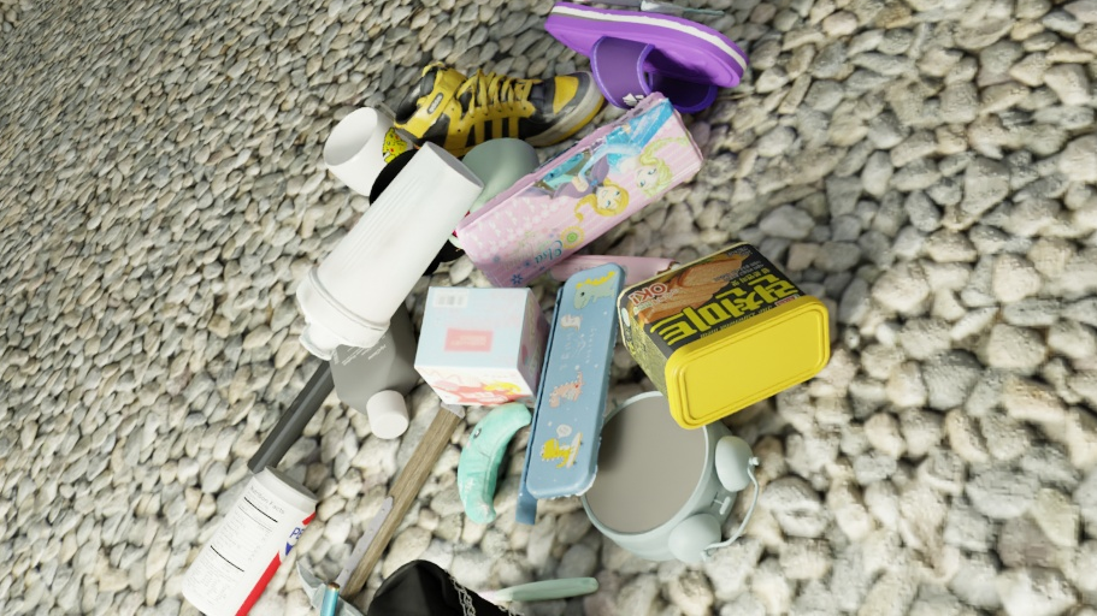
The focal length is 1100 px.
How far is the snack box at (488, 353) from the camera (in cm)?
97.1
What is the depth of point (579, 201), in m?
0.997
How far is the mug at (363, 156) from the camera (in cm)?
133.6
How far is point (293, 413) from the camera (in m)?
1.161
